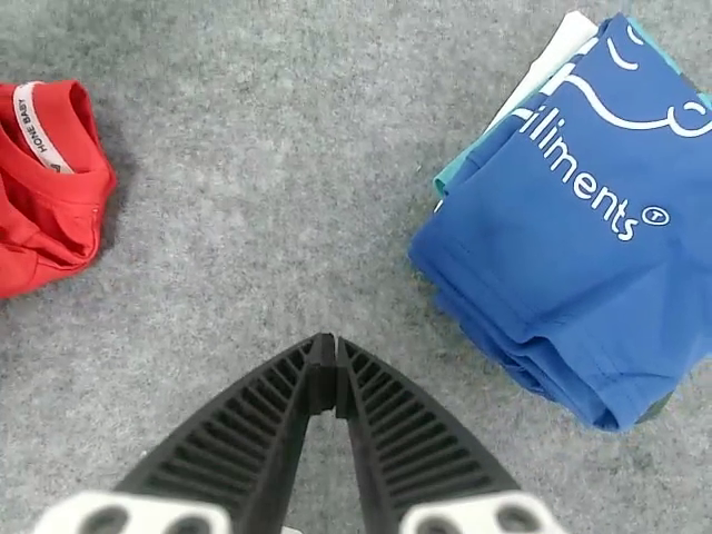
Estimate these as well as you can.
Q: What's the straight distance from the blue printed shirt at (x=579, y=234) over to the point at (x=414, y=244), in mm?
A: 77
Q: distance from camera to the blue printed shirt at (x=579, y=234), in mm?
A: 236
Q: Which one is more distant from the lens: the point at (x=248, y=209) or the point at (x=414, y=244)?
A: point at (x=248, y=209)
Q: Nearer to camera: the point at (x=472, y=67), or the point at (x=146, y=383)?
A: point at (x=146, y=383)
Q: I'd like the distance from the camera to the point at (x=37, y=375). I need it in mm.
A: 255
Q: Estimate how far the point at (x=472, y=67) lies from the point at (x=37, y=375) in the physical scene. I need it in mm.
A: 294
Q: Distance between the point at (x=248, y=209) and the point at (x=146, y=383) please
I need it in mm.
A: 105
